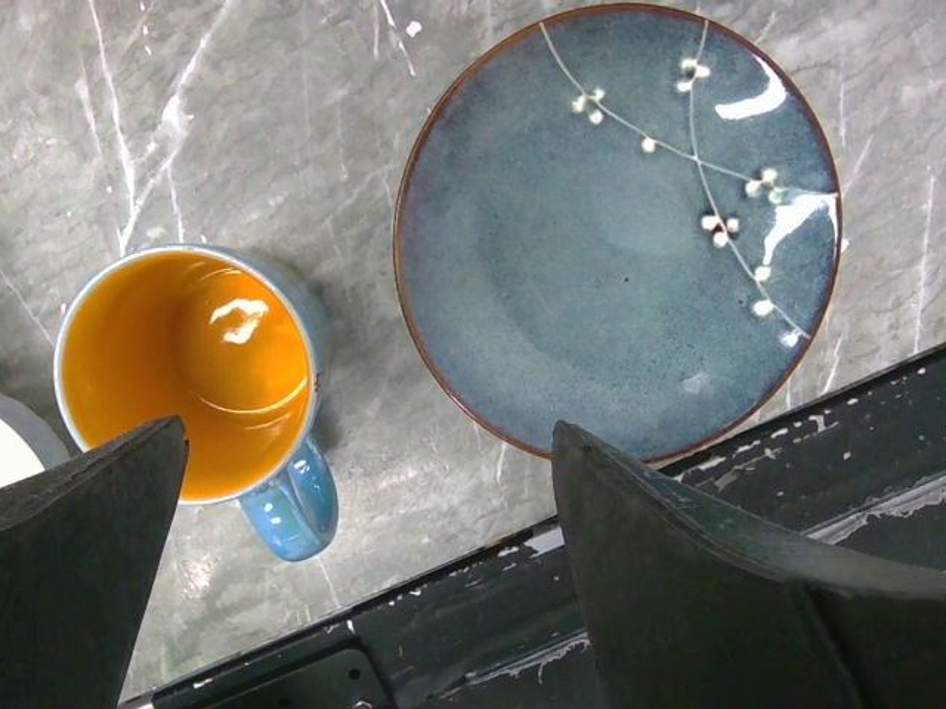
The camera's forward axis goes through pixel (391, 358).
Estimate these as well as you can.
Assuming camera axes x right, y down, z forward, what's the position vector of the blue mug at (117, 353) with respect to the gripper fingertips, in cm? (-9.7, -1.9, 9.0)
